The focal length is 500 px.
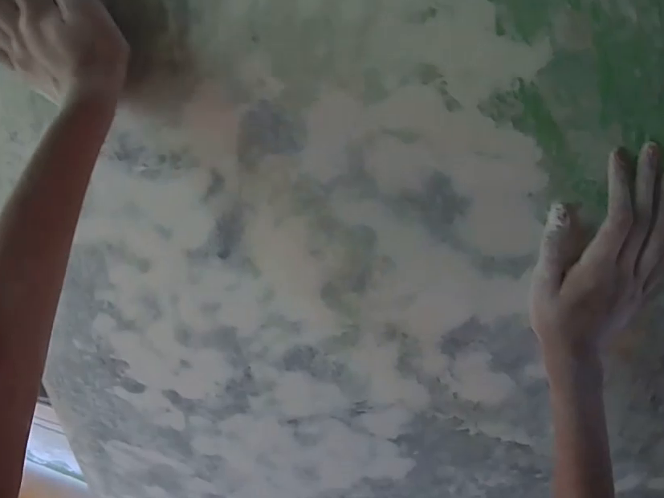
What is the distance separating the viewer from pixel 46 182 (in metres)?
0.251

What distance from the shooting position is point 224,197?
14.48 inches

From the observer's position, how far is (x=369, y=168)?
1.123ft

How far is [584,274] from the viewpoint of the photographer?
1.029ft

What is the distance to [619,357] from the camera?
0.390m

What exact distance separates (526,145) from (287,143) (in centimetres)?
16.4

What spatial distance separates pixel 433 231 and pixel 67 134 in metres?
0.256

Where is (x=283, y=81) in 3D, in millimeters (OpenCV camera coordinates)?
(-27, -111, 314)

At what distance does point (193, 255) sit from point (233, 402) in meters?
0.184

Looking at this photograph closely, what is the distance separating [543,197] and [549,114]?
0.060 metres

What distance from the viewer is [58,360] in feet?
1.648

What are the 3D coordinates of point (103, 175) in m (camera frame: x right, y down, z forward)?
(-0.182, -0.067, 0.372)

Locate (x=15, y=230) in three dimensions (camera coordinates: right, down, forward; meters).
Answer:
(-0.170, -0.017, 0.230)

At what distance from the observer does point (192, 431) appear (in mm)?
532

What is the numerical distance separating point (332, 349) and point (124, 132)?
0.827 ft

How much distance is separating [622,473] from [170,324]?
535 millimetres

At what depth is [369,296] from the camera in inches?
15.65

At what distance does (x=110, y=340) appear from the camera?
47.3 centimetres
